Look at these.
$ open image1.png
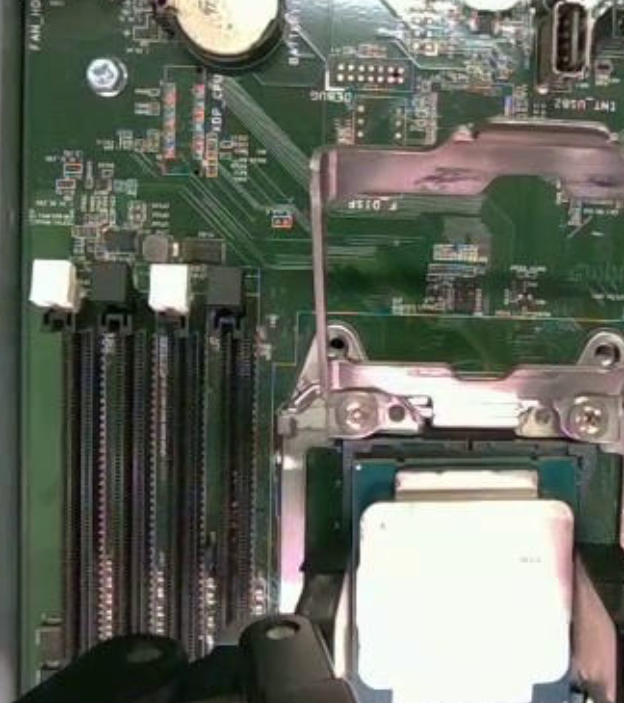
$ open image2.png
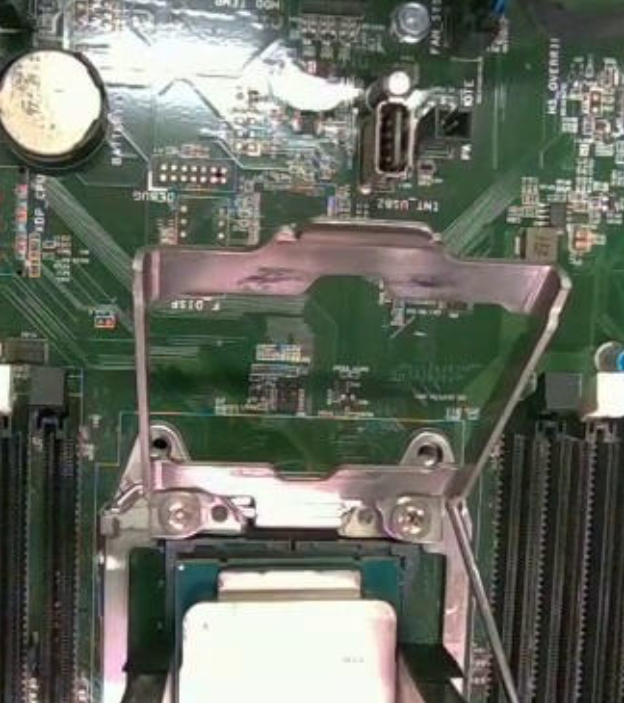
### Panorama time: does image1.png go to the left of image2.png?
Yes.

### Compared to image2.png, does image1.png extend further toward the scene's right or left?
Left.

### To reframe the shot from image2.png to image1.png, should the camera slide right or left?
Left.

